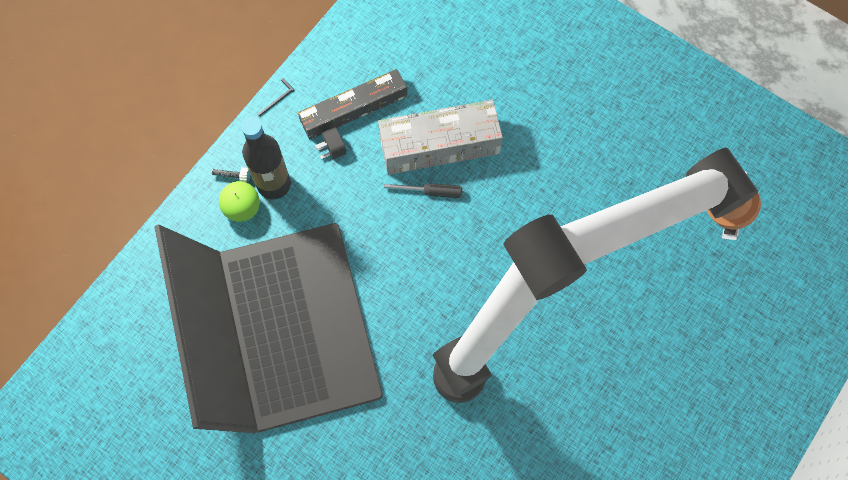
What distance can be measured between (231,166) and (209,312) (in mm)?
300

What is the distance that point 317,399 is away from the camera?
1.47 m

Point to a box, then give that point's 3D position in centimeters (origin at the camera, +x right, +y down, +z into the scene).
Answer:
(353,103), at (-12.3, -23.9, 161.3)

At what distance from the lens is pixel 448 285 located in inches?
60.96

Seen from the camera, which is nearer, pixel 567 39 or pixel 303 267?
pixel 303 267

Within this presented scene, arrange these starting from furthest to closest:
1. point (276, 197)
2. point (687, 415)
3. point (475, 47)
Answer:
1. point (475, 47)
2. point (276, 197)
3. point (687, 415)

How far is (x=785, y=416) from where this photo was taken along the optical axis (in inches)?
58.41

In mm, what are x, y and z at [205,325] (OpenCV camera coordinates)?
(-333, 130, 1408)

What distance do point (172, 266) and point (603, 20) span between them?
2.963ft

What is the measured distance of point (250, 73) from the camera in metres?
2.47

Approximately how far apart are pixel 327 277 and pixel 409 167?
9.44 inches

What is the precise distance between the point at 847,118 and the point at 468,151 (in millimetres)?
660

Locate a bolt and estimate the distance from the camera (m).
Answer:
[234, 174], 1.589 m

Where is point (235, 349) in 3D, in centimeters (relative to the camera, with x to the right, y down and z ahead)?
(-30.2, 17.6, 147.9)

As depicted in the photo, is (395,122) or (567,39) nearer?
(395,122)

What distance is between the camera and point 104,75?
96.91 inches

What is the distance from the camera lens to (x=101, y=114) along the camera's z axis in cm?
242.5

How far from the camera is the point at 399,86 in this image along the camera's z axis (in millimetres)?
1624

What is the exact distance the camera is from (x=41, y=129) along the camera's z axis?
2410 mm
